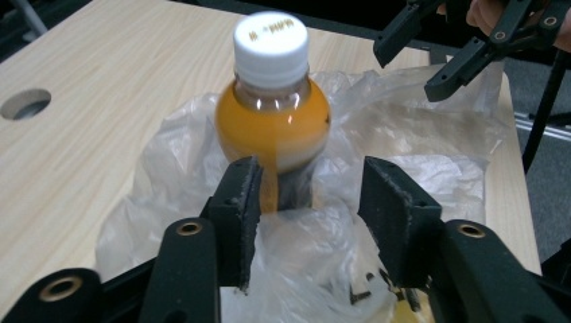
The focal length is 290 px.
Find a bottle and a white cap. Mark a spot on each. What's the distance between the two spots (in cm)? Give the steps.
Bottle: at (272, 106), depth ≈ 12.5 cm
White cap: at (270, 32), depth ≈ 11.3 cm
Difference in the image plane ≈ 2.7 cm
Depth difference = 12.5 − 11.3 = 1.2 cm
Total distance = √(difference in the image plane² + depth difference²) = √(2.7² + 1.2²) = 3.0 cm
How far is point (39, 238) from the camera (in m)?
0.234
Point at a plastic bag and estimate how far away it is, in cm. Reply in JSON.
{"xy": [439, 137], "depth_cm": 30.0}
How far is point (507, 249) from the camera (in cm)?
6.2
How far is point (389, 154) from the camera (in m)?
0.285
